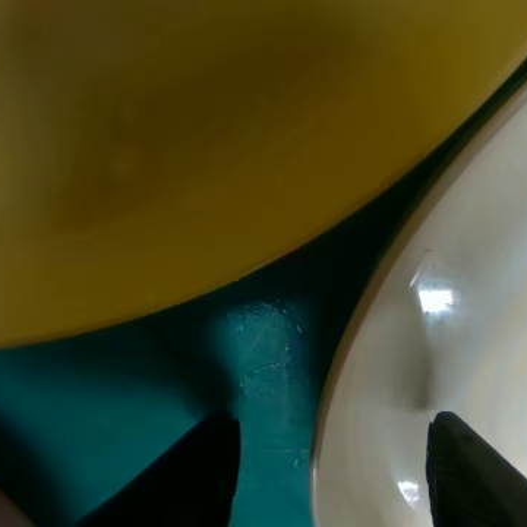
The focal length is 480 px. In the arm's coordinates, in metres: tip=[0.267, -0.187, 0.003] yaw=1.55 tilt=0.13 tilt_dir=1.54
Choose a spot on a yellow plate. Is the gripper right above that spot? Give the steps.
Yellow plate: at (119, 144)
Going straight down, the gripper lands at: (328, 424)
Gap right in the picture: about -0.032 m
Gap up in the picture: about 0.056 m
Picture right, in the arm's axes = (cos(yaw), sin(yaw)) = (cos(1.55), sin(1.55)) = (0.021, 1.000)
Picture up, in the arm's axes = (-sin(yaw), cos(yaw)) = (-1.000, 0.021)
Move = gap right * picture right + gap up * picture up = -0.032 * (0.021, 1.000) + 0.056 * (-1.000, 0.021) = (-0.057, -0.031) m
Goal = tip + move = (0.267, -0.187) + (-0.057, -0.031) = (0.210, -0.218) m
Length of the move = sqrt((-0.057)^2 + (-0.031)^2) = 0.065 m
Lined up (within 0.02 m)? 0.065 >= 0.02, so no
